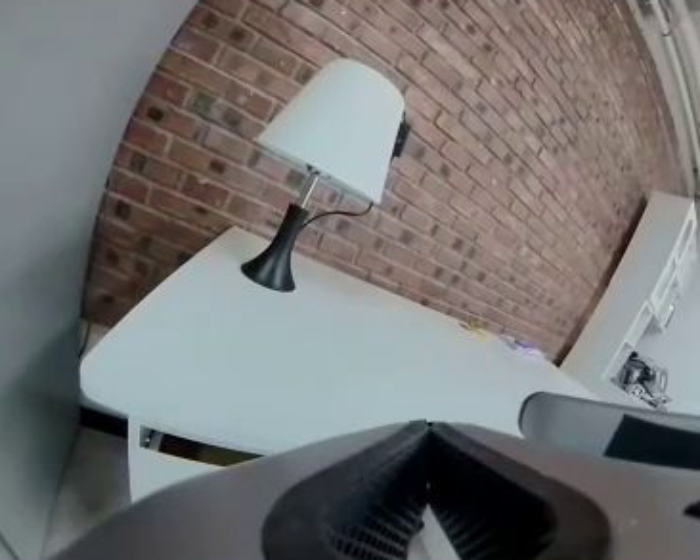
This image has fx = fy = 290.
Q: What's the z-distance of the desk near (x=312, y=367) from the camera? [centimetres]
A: The depth is 33.8 centimetres.
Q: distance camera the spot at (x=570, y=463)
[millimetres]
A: It's roughly 52 millimetres from the lens.
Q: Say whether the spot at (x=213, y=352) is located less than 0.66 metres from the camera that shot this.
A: yes
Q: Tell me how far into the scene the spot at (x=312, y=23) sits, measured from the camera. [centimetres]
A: The camera is 58.8 centimetres from the spot at (x=312, y=23).
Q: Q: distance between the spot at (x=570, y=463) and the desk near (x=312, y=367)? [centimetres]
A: About 30.7 centimetres.
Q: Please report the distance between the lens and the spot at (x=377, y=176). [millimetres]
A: Estimated at 437 millimetres.
